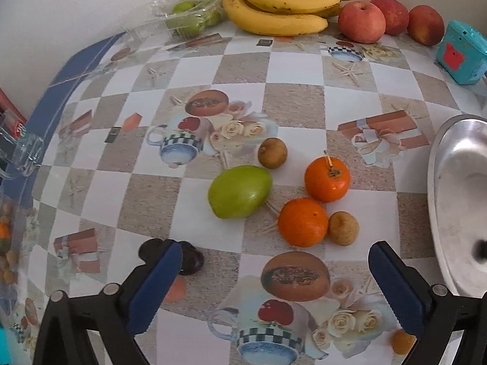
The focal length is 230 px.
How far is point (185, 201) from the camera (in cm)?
19.2
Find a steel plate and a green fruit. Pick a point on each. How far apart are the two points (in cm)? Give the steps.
Steel plate: pixel (464, 191), depth ≈ 17.7 cm
Green fruit: pixel (237, 192), depth ≈ 15.9 cm
Gap across the image ≈ 22.9 cm
Depth gap = 17.7 − 15.9 = 1.8 cm
Distance = √(gap across the image² + depth gap²) = √(22.9² + 1.8²) = 23.0 cm
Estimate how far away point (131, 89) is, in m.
0.265
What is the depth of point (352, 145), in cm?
20.6
